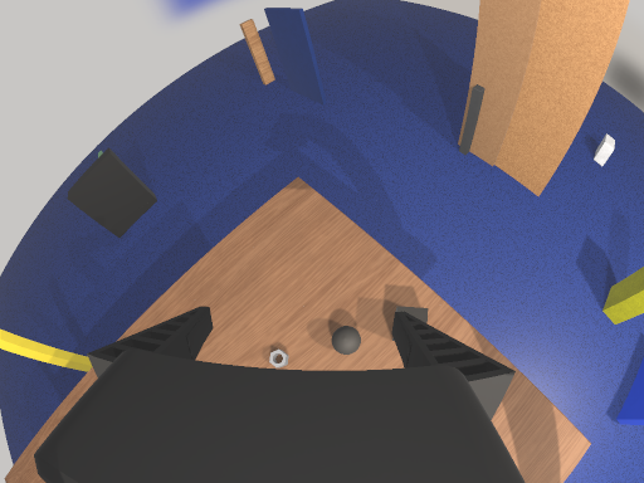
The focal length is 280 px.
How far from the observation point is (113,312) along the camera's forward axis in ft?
5.384

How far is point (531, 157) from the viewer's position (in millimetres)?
1282

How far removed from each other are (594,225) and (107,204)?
3.557 metres

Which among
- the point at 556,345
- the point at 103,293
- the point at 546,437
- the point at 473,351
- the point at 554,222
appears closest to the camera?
the point at 473,351

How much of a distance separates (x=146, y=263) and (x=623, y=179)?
12.845 feet

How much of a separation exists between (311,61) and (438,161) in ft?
3.954

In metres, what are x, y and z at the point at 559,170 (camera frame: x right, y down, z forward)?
(1.732, -0.519, 1.463)

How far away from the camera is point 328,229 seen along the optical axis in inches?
19.69

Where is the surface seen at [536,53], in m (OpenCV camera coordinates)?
(1.020, -0.894, 0.821)

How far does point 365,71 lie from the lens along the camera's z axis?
235.8cm

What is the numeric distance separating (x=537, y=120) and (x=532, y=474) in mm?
1571

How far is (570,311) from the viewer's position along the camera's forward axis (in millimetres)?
1068

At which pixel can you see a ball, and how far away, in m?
(346, 340), 0.364 m

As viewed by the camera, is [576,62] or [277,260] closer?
[277,260]

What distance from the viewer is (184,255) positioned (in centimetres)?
173.0

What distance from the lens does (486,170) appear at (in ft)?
5.184

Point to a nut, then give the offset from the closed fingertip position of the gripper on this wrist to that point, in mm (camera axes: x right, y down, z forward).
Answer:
(273, 359), offset (-65, 143, 270)

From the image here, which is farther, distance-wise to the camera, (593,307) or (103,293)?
(103,293)

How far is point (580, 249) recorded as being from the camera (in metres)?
1.193
